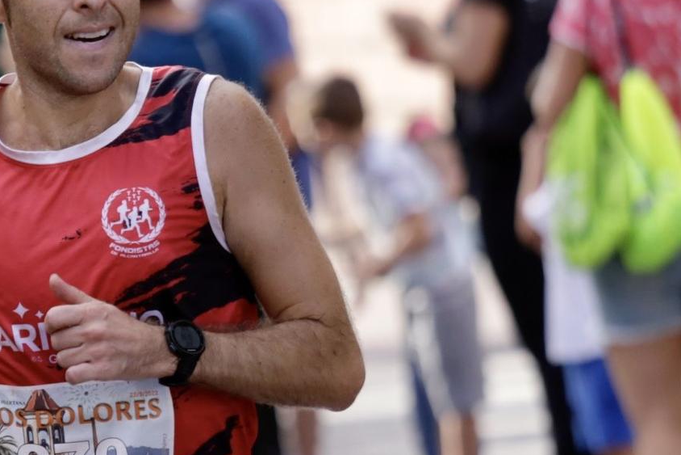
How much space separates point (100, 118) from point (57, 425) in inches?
17.7

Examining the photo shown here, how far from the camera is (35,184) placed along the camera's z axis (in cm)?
770

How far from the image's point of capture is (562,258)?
14491mm

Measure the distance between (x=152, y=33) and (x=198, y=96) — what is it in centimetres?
655

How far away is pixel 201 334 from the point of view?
7.53 m

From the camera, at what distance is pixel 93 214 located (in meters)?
7.63

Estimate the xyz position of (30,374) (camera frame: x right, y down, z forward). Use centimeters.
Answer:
(-45, 21, 775)

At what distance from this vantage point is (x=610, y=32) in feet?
44.3

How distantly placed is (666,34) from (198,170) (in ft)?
19.4

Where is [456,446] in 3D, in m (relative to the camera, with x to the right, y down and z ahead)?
(0.39, 0.74, 18.04)

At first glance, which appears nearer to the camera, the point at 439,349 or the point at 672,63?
the point at 672,63

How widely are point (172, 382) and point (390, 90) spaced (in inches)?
1002

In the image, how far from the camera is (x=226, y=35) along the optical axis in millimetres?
14664

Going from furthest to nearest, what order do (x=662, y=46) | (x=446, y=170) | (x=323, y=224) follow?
1. (x=323, y=224)
2. (x=446, y=170)
3. (x=662, y=46)

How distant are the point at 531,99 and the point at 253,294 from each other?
838cm

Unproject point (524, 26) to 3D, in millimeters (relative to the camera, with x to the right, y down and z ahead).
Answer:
(566, -619, 16518)

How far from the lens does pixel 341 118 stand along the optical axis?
708 inches

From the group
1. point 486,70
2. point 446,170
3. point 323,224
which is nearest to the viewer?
point 486,70

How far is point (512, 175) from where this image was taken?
16964mm

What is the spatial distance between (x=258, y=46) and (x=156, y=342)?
325 inches

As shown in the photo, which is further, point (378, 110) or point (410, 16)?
point (378, 110)

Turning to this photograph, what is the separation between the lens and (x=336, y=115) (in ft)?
59.0
